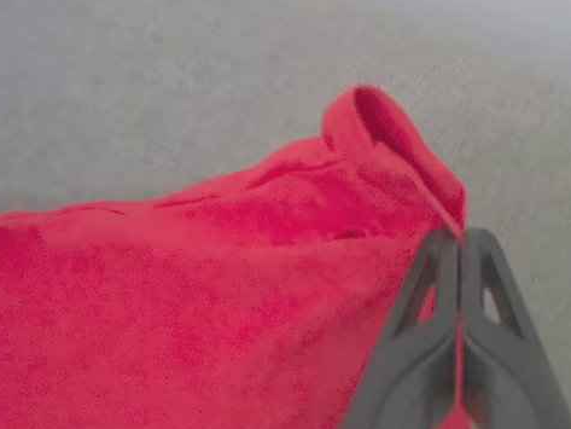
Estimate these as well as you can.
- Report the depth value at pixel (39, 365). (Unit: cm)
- About 21.8 cm
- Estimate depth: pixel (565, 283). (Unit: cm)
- About 20.4 cm
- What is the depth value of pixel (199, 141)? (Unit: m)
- About 0.265 m
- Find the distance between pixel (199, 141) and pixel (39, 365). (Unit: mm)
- About 100 mm
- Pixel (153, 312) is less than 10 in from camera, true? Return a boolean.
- True
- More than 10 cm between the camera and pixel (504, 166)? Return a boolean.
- True
